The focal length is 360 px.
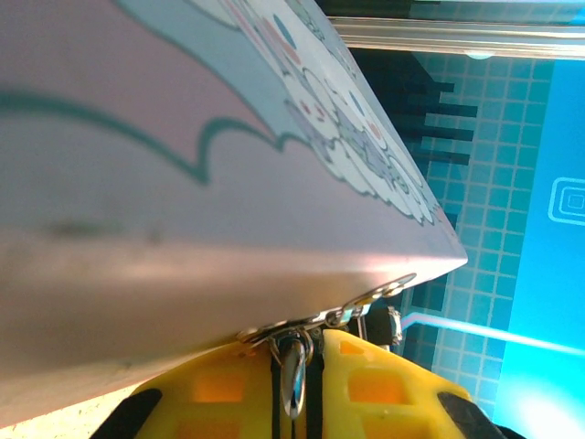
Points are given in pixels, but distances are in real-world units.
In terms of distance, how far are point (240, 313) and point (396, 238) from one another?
4.7 centimetres

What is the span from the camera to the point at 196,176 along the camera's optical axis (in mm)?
46

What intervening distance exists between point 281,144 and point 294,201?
1.3 centimetres

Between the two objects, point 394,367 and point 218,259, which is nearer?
point 218,259

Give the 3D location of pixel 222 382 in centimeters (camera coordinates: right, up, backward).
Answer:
(-1.3, -3.1, -6.8)

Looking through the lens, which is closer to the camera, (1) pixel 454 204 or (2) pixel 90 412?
(2) pixel 90 412

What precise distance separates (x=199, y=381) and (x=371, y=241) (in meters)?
0.044

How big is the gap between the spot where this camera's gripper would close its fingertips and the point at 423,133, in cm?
63.1

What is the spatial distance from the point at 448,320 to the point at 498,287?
0.334ft

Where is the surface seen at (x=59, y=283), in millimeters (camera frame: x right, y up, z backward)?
(-23, -6, -35)

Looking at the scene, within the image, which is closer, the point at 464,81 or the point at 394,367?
the point at 394,367

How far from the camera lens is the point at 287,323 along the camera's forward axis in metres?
0.079

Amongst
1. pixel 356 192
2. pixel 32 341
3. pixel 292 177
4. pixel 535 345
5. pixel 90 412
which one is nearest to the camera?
pixel 32 341

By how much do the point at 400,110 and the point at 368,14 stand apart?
0.178 meters

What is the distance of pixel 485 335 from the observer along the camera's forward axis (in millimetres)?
608

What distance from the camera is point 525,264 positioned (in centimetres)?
59.9

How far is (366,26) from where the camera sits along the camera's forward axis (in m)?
0.641

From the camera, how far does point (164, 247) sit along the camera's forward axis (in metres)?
0.040

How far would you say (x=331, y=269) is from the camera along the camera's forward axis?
0.210 ft

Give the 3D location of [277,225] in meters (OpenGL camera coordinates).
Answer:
(-0.002, -0.001, -0.054)

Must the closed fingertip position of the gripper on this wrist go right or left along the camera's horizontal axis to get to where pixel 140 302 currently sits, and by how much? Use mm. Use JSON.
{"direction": "left", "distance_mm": 20}

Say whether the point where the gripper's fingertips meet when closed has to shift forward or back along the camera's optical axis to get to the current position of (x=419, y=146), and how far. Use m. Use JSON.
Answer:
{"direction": "forward", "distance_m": 0.553}

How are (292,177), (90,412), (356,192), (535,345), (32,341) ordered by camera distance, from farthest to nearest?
(535,345) → (90,412) → (356,192) → (292,177) → (32,341)

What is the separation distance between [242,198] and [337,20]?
704mm

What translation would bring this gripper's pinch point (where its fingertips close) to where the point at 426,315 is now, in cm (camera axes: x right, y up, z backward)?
(23.8, -13.7, -53.9)

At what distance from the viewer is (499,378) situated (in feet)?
1.971

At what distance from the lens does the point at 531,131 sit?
603 millimetres
